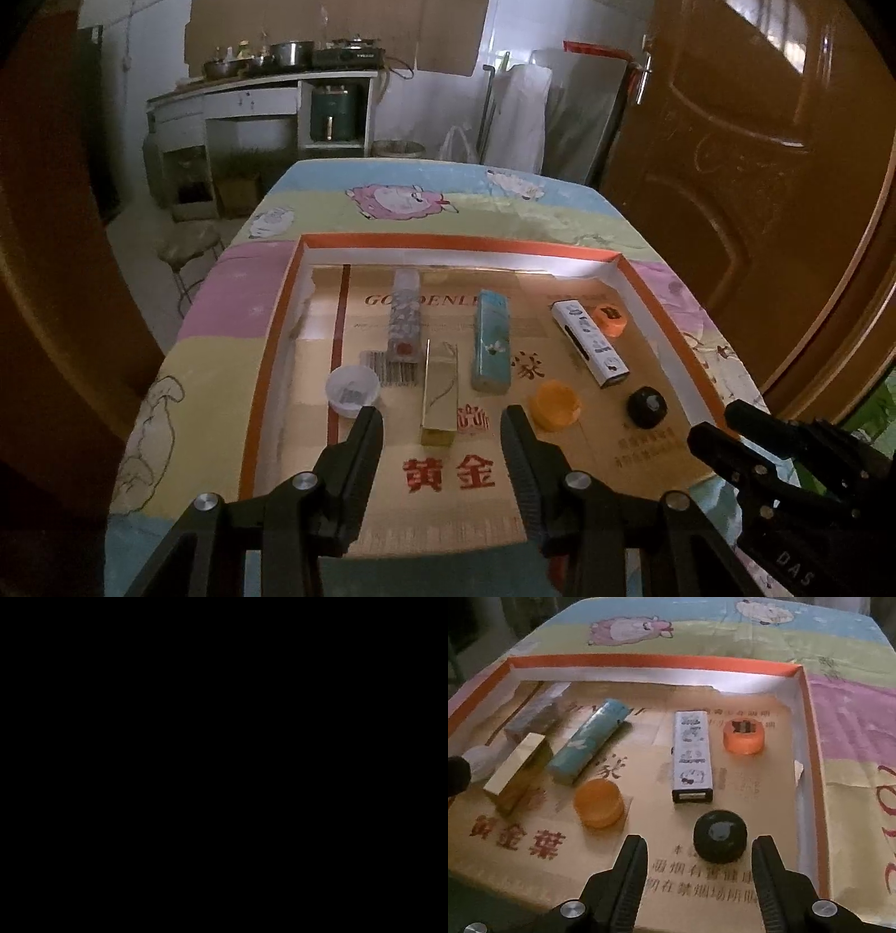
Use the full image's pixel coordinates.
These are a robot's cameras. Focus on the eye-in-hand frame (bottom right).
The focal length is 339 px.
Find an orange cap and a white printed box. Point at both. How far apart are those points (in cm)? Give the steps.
Orange cap: pixel (744, 737), depth ≈ 23.3 cm
White printed box: pixel (691, 755), depth ≈ 22.1 cm
Offset in the image plane ≈ 3.8 cm
Depth offset = 23.3 - 22.1 = 1.2 cm
Distance = √(offset in the image plane² + depth offset²) = √(3.8² + 1.2²) = 4.0 cm
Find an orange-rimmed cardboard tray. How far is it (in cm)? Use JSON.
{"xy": [811, 765], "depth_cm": 20.6}
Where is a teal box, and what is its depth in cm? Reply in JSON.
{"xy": [585, 743], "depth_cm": 23.3}
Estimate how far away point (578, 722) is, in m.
0.273
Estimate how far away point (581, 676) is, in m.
0.315
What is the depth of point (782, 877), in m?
0.094
